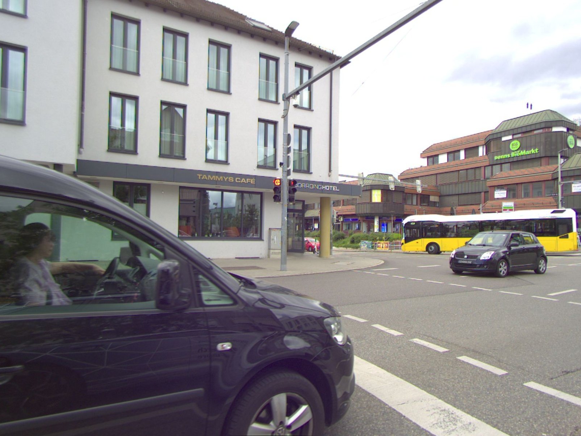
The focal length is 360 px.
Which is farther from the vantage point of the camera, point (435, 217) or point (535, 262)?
point (435, 217)

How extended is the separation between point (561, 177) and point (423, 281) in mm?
38040

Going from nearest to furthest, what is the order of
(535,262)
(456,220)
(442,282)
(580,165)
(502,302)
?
(502,302), (442,282), (535,262), (456,220), (580,165)

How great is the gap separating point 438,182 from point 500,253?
162 ft

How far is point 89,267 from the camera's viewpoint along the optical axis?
9.17 feet

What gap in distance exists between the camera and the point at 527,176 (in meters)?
41.9

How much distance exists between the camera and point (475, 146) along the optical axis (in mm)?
55241

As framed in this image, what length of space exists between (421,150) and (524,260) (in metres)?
53.9

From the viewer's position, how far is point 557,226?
88.0 ft

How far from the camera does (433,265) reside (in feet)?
47.5

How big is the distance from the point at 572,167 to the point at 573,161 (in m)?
0.69

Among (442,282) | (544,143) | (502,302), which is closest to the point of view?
(502,302)

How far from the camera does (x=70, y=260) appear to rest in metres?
2.64

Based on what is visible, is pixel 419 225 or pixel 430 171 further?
pixel 430 171

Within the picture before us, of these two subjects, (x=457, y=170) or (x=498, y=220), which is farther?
(x=457, y=170)

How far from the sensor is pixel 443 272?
12017 mm

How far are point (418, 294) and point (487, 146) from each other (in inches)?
2026

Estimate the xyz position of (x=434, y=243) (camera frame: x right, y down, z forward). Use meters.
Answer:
(12.08, 2.09, 30.54)

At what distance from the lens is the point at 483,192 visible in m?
51.9

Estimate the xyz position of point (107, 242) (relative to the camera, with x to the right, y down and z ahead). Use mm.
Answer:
(-874, 111, 1669)

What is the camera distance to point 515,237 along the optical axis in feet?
43.4

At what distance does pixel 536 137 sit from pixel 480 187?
9.20 metres

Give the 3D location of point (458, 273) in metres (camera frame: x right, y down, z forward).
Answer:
(5.34, 1.72, 11.68)
